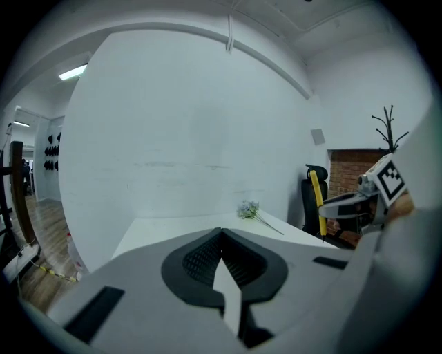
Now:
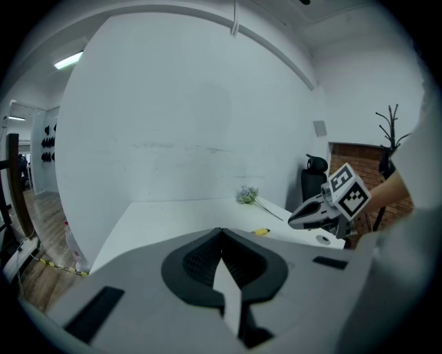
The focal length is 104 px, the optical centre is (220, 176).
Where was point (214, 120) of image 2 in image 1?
[213, 138]
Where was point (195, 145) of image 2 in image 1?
[195, 163]
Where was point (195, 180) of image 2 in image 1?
[196, 196]
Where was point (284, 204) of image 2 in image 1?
[285, 217]
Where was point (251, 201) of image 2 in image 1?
[252, 216]
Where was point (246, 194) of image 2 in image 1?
[246, 209]
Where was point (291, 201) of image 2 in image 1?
[293, 213]
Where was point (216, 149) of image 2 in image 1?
[216, 166]
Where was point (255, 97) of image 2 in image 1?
[252, 113]
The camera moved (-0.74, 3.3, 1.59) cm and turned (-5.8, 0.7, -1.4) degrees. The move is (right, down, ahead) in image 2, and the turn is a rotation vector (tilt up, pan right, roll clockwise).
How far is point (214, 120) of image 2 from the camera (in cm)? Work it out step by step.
Match in image 1: (213, 138)
Lens distortion: small
Corrected for the turn = (213, 138) rotated by (5.8, -0.7, 1.4) degrees = (212, 125)
Parallax in y = 125 - 120 = 5 px, too small to triangulate
Estimated depth ≈ 52.9 cm
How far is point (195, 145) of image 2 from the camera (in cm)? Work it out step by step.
Match in image 1: (195, 163)
Lens distortion: small
Corrected for the turn = (195, 163) rotated by (5.8, -0.7, 1.4) degrees = (194, 151)
Parallax in y = 151 - 145 = 6 px, too small to triangulate
Estimated depth ≈ 52.0 cm
